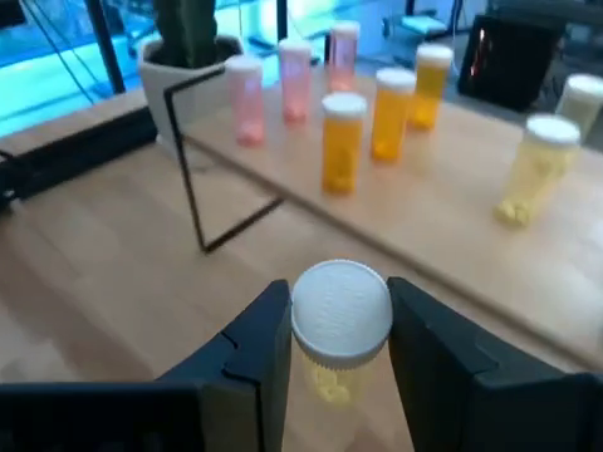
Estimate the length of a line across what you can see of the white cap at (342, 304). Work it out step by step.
True size ≈ 2.6 cm
Edges: (342, 260), (342, 368)
Size in pixels = 368 - 260 = 108 px
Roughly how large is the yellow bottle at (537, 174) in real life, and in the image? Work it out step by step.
True size ≈ 6.8 cm
Edges: (519, 227), (558, 117)
Size in pixels = sqrt((558 - 519)^2 + (227 - 117)^2) = 117 px
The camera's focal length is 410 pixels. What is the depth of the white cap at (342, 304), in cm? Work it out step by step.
Distance = focal length * true size / size in pixels = 410 * 2.6 / 108 = 9.9 cm
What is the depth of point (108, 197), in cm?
50.1
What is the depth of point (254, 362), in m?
0.064
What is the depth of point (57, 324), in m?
0.364
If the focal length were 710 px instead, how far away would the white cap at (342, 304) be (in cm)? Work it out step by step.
Distance = focal length * true size / size in pixels = 710 * 2.6 / 108 = 17.1 cm
